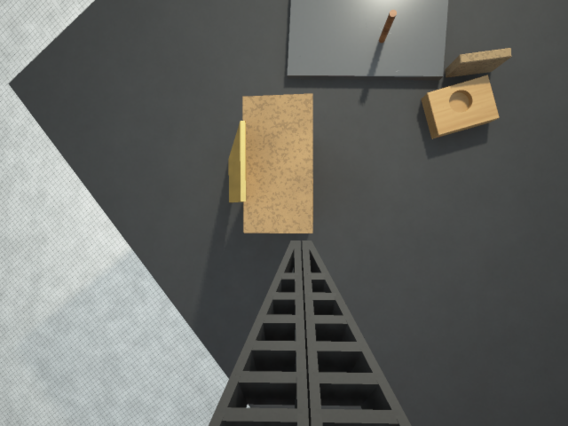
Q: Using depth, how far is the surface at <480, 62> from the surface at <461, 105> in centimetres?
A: 4
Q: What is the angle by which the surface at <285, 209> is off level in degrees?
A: 0
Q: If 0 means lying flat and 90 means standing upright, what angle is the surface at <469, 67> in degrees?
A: 90
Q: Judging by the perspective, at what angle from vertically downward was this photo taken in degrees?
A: 6
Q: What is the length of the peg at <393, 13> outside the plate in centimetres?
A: 5
